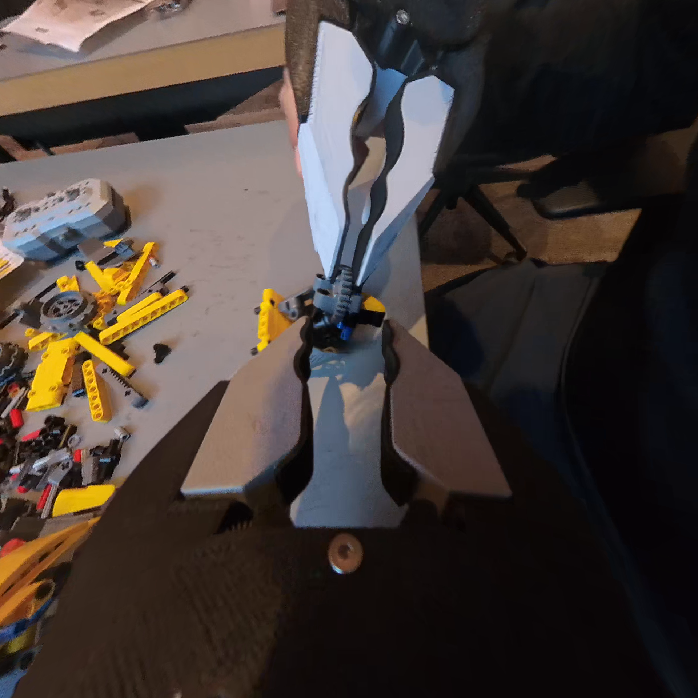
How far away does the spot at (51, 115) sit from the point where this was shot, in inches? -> 15.4 inches
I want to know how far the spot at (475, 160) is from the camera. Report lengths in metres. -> 0.275 metres
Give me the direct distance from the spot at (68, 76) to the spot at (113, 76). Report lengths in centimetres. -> 5.3 centimetres
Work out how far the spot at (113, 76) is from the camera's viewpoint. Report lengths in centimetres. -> 33.3 centimetres
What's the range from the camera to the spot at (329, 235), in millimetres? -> 131 millimetres
